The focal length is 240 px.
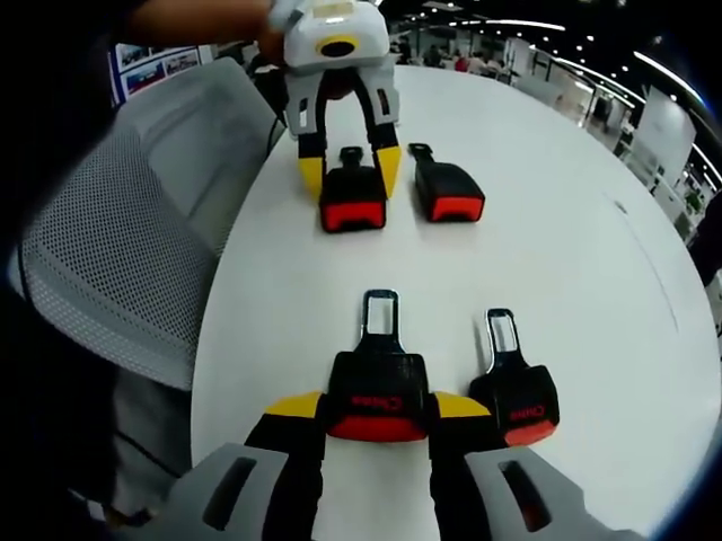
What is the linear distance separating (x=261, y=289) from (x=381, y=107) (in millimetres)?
188

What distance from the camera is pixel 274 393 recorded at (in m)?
0.13

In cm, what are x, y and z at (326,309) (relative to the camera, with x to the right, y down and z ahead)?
(-2.9, 2.0, 16.4)

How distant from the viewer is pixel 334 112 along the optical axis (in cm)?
39.6

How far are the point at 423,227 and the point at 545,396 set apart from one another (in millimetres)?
164

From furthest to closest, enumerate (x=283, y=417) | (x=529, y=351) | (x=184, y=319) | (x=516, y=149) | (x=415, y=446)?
(x=516, y=149)
(x=184, y=319)
(x=529, y=351)
(x=415, y=446)
(x=283, y=417)

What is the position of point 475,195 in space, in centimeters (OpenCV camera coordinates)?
(9.2, -7.3, 18.2)

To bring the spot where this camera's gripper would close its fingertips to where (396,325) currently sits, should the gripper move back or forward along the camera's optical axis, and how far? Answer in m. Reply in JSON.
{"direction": "forward", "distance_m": 0.025}

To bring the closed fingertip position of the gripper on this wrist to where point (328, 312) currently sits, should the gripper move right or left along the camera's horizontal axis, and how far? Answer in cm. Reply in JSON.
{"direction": "left", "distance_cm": 3.1}

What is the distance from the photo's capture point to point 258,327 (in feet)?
0.52

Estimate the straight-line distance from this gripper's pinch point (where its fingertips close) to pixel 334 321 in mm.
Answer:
55

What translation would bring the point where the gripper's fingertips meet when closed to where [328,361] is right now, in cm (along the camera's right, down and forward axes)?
(-2.9, -1.1, 1.9)

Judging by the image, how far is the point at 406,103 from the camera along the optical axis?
1.401 feet

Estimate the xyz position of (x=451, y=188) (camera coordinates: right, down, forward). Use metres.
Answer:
(0.071, -0.079, 0.186)

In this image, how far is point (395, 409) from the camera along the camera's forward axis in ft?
0.33

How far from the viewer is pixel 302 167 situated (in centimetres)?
19.2

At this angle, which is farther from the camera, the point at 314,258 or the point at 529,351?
the point at 314,258

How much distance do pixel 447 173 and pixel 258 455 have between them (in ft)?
0.79

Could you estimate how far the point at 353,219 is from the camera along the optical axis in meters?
0.19

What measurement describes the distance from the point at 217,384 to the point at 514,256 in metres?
0.26

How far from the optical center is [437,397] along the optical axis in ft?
0.31

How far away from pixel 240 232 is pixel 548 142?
2.060 feet

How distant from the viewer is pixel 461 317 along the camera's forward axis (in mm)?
158

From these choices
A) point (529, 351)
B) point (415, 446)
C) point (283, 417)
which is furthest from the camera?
point (529, 351)

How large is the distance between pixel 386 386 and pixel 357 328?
54 mm

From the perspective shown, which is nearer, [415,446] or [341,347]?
[415,446]

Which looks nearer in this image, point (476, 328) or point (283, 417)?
point (283, 417)
